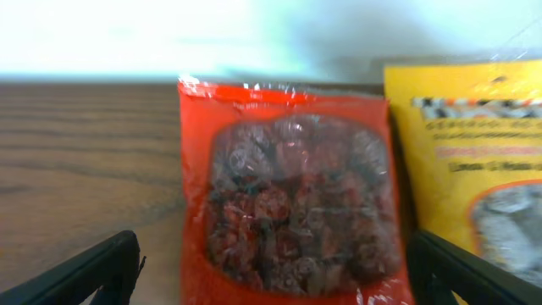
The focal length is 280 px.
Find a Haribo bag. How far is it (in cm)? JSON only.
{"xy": [292, 242], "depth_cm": 10.3}
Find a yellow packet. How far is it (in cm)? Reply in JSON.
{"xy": [467, 107], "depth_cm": 13.8}
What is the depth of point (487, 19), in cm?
15.1
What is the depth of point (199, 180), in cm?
11.5
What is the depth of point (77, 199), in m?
0.140
